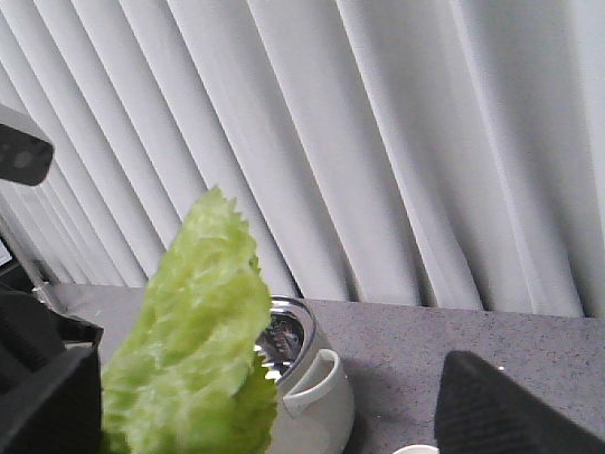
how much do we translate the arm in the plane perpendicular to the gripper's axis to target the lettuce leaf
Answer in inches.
0.8 inches left / 0.4 inches down
